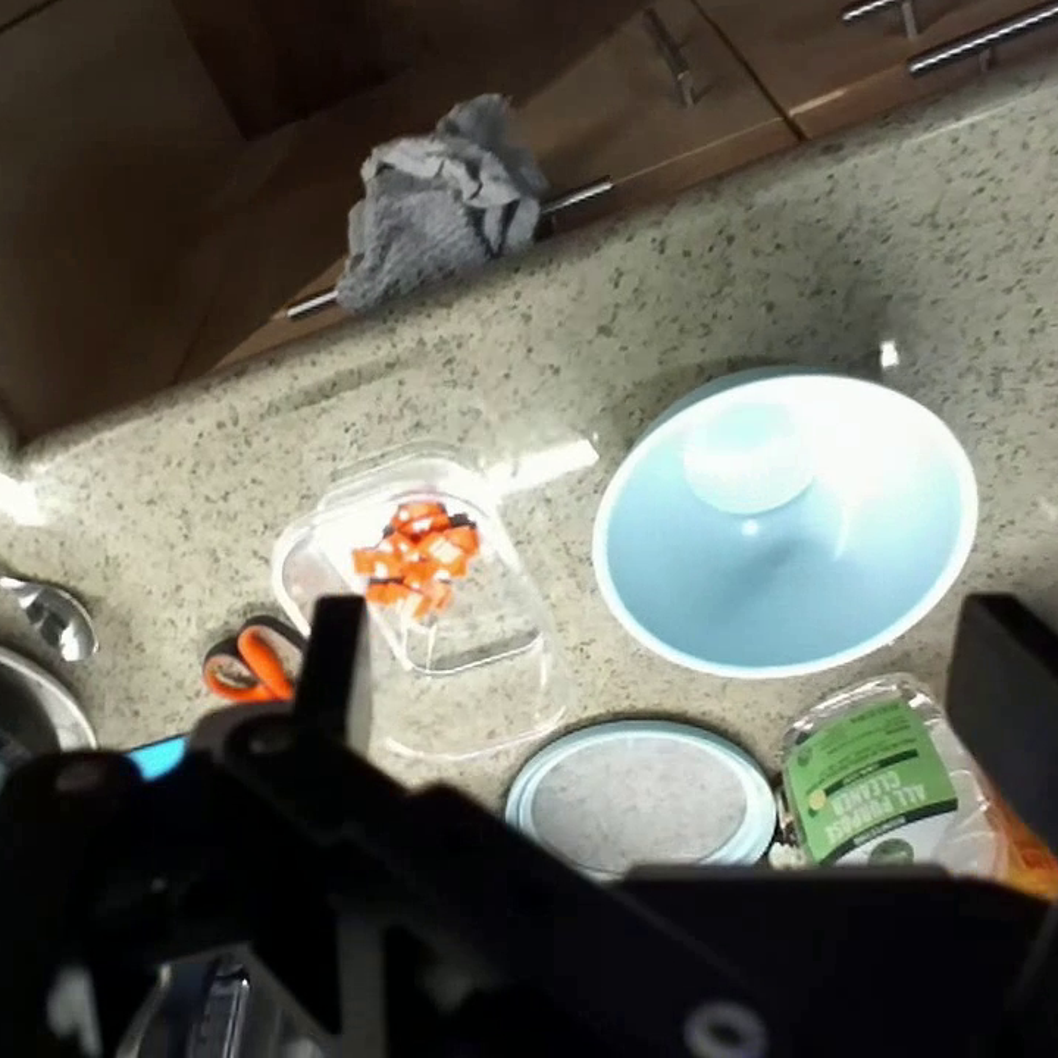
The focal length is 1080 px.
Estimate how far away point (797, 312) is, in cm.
54.6
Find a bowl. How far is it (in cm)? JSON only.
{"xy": [783, 534], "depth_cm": 59.6}
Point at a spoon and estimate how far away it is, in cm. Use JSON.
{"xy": [52, 607], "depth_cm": 65.3}
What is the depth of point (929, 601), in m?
0.548
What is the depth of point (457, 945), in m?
0.082
